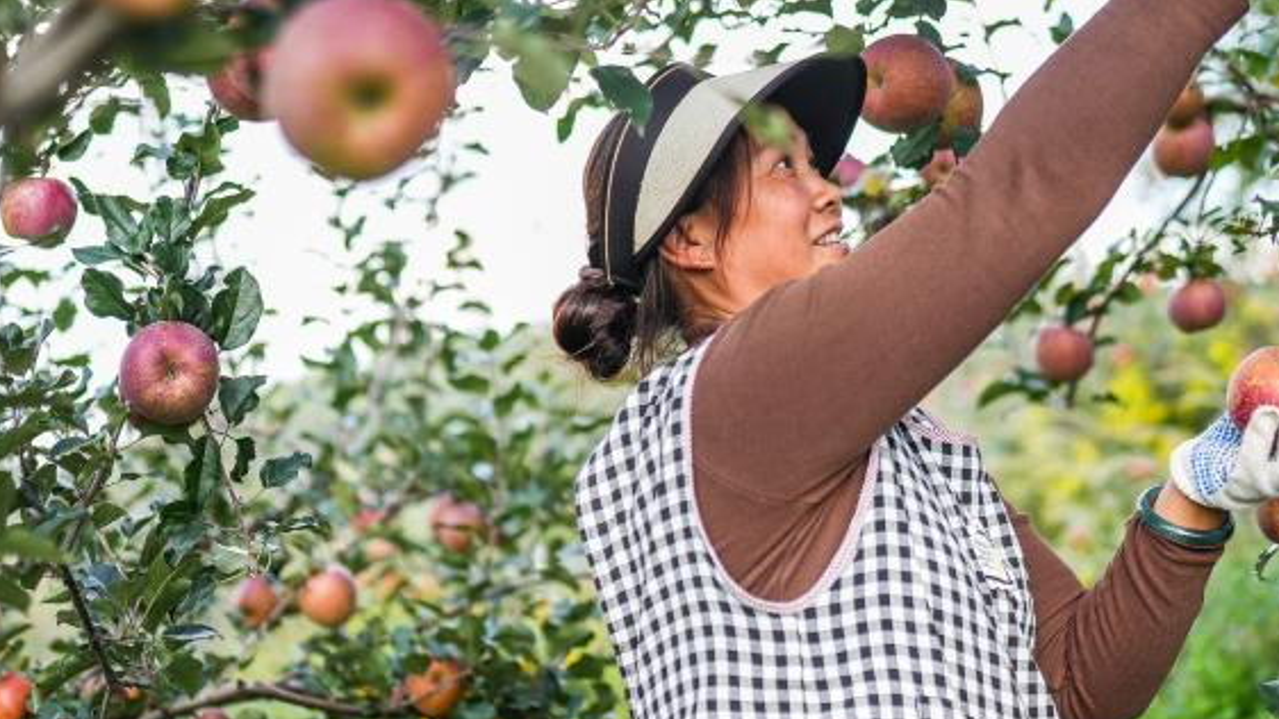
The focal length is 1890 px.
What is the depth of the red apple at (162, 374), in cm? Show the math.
Endpoints: (168, 320), (168, 428)
Actual size ≈ 10.3 cm
Apparent size = 428 - 320 = 108 px
Distance from the camera = focal length × actual size / apparent size = 1890 × 10.3 / 108 = 180.2 cm
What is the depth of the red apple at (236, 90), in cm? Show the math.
Endpoints: (242, 50), (242, 121)
Actual size ≈ 5.8 cm
Apparent size = 121 - 50 = 71 px
Distance from the camera = focal length × actual size / apparent size = 1890 × 5.8 / 71 = 154.4 cm
